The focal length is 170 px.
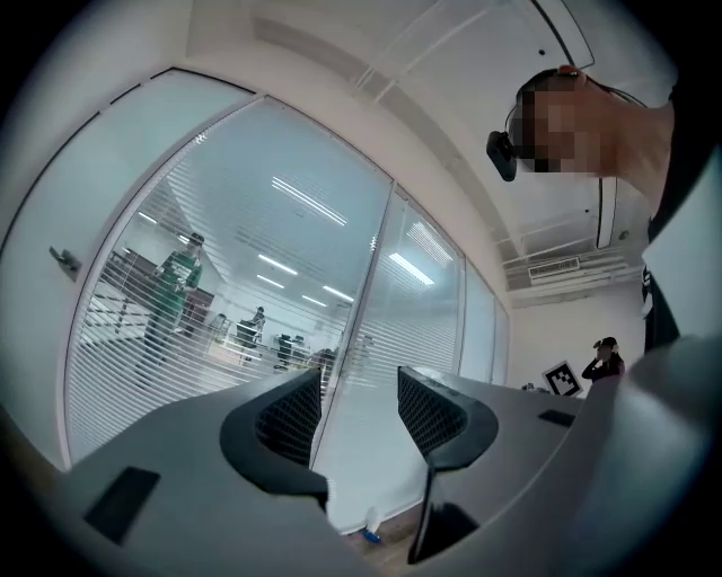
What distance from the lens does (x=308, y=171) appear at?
67.8 centimetres

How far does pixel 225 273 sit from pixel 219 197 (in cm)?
28.2

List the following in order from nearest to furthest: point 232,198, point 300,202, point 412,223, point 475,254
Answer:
point 232,198 < point 300,202 < point 412,223 < point 475,254

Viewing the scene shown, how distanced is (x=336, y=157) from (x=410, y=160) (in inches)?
30.68

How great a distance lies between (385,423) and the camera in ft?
2.264

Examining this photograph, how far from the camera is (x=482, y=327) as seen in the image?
1491 mm

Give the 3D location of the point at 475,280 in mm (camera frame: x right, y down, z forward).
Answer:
(1166, -67, 1537)

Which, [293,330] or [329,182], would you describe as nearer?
[293,330]

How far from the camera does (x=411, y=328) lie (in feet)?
2.878

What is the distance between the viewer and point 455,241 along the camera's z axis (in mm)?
1349

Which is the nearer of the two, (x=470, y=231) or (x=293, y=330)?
(x=293, y=330)

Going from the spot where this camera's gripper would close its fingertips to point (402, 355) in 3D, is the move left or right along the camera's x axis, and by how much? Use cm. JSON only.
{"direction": "right", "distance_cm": 20.2}

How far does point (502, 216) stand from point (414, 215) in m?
1.726

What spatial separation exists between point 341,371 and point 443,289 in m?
0.897

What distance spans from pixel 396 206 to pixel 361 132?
1.975ft

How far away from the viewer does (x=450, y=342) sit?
43.19 inches

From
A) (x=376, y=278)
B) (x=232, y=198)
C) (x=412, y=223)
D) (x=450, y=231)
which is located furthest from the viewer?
(x=450, y=231)

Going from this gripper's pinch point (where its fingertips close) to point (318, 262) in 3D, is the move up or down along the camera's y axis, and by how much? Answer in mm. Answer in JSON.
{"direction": "up", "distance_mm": 150}

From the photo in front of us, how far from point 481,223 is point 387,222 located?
2.019 meters

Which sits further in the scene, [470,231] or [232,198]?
[470,231]

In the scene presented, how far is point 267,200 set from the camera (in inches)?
22.18

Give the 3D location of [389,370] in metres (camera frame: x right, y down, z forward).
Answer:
(0.139, 0.398, 0.754)

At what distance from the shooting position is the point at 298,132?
0.670 meters

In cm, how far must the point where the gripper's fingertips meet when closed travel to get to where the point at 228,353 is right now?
54.4

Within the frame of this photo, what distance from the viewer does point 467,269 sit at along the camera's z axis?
143.9cm

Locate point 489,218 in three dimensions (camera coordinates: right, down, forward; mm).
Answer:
(1811, -969, 1972)

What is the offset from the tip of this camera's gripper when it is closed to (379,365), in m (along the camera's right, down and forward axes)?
(0.079, 0.305, 0.616)
